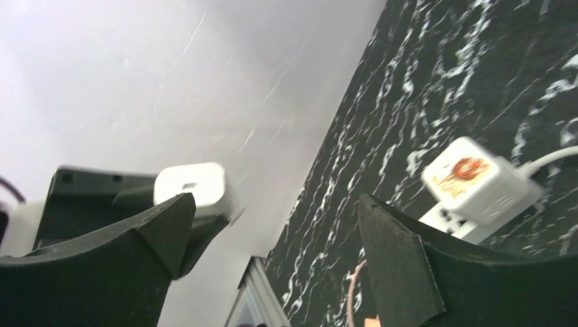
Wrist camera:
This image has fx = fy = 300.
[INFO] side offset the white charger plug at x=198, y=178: Left: 50 mm.
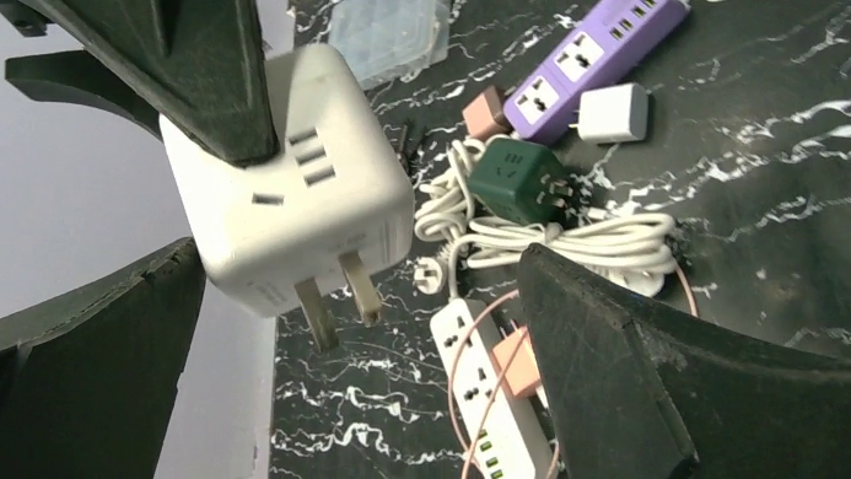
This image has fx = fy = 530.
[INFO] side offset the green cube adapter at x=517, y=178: Right: 121 mm.
